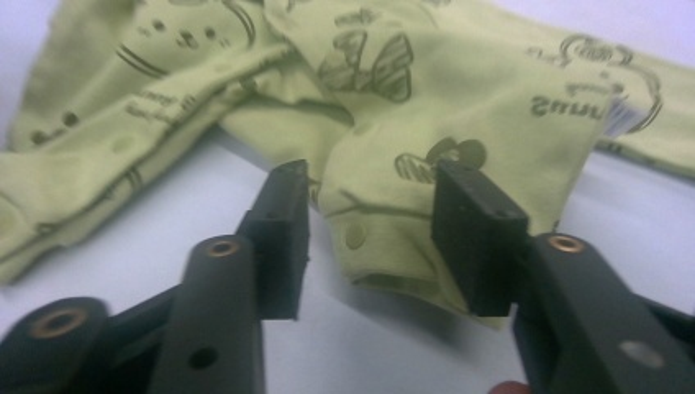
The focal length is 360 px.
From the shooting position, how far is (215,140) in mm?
179

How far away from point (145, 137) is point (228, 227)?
0.058 metres

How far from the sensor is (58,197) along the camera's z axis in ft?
0.448

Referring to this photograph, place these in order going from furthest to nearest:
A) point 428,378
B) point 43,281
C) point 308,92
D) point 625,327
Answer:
1. point 308,92
2. point 43,281
3. point 428,378
4. point 625,327

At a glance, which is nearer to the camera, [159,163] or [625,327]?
[625,327]

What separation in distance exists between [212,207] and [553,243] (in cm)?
12.9

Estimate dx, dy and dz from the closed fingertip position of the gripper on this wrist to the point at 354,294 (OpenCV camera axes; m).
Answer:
(-0.006, 0.028, 0.015)

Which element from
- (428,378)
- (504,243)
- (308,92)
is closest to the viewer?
(504,243)

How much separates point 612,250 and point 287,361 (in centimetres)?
13.1

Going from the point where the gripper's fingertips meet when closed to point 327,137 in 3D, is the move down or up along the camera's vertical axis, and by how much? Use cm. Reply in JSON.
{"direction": "up", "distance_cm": 3.6}

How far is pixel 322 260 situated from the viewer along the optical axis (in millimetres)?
135

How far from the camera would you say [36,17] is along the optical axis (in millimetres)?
245

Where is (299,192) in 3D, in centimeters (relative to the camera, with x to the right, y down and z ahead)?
(-1.2, -0.1, 8.9)

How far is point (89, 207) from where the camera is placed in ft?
0.451

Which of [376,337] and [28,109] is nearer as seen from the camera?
[376,337]

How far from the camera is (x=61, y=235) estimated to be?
0.441 ft

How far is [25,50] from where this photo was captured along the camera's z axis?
0.725 feet

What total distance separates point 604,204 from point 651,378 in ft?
0.424

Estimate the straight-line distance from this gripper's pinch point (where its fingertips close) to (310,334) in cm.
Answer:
4.6

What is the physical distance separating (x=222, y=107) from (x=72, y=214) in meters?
0.078

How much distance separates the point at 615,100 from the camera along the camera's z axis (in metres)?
0.191

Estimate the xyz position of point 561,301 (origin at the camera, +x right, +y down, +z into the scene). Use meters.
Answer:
(0.037, 0.018, 0.061)

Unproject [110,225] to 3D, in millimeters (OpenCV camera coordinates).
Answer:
(-96, 12, 144)

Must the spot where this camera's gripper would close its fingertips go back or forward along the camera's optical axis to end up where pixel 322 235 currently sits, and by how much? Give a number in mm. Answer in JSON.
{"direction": "forward", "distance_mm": 24}

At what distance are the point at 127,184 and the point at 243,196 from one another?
0.048 m

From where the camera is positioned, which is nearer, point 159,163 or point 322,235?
point 322,235

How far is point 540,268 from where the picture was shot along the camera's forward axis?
0.069 metres
